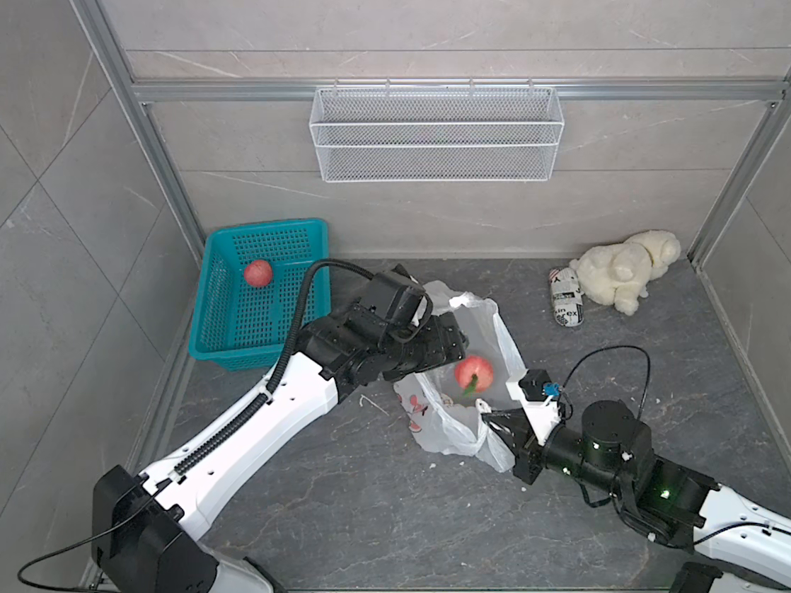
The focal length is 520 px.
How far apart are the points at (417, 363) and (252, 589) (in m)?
0.33
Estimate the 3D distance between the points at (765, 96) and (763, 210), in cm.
24.1
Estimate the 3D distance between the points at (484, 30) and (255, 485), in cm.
87.3
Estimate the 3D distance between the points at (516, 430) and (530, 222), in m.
0.66
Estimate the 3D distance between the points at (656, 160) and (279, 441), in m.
0.94
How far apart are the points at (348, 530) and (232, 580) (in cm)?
30.8
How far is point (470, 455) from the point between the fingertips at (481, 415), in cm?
6.5
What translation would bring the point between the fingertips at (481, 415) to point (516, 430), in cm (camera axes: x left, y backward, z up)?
-3.8, 6.7, -0.5
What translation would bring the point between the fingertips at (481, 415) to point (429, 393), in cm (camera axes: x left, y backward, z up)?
7.3, -4.9, 2.2
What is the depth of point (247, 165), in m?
1.07
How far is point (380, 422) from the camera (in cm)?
96.4
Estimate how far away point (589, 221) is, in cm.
118.8
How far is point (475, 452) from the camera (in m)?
0.74
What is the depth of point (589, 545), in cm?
82.7
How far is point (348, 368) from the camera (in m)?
0.52
